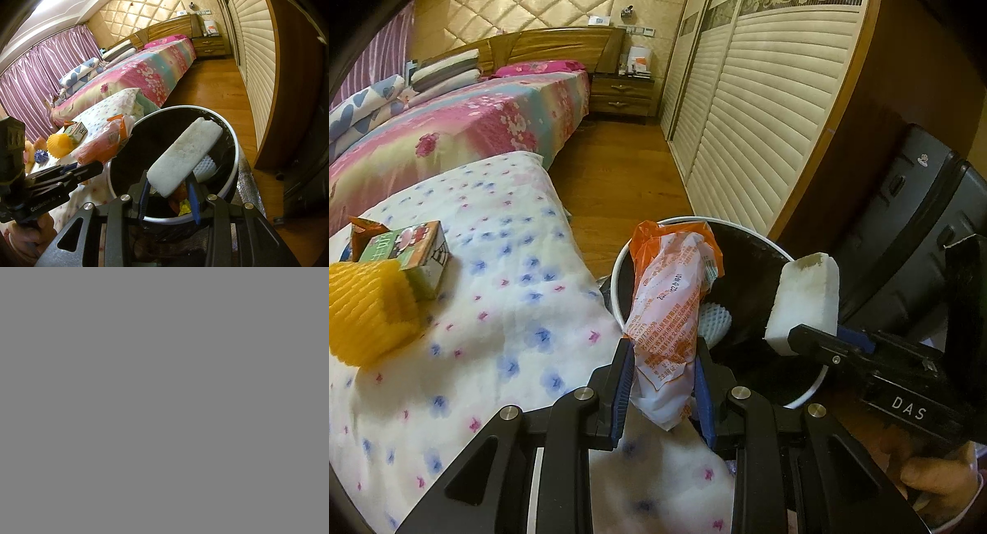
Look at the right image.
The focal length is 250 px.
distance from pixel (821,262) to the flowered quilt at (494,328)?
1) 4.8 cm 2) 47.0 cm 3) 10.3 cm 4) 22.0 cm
4) 22.0 cm

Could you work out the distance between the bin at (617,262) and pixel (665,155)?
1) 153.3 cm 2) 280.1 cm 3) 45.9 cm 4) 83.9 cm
1) 153.3 cm

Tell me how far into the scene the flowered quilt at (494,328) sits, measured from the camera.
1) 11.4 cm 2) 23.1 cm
1) 11.4 cm

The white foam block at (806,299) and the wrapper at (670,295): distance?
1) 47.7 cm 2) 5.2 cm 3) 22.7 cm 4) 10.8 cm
4) 10.8 cm

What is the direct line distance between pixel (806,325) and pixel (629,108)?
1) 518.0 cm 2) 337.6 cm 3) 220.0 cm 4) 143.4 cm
3) 220.0 cm

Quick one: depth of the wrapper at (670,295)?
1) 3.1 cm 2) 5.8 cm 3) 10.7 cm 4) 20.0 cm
3) 10.7 cm

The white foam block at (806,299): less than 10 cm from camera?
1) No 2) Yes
1) No

